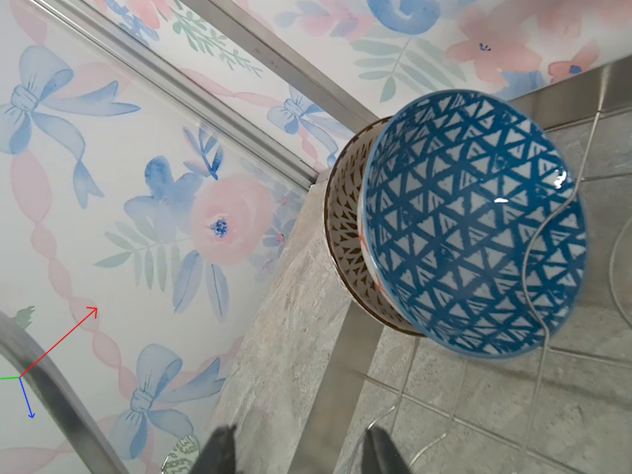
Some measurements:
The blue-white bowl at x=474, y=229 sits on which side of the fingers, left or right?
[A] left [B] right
B

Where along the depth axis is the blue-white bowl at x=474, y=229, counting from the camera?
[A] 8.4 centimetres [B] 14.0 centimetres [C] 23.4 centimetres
C

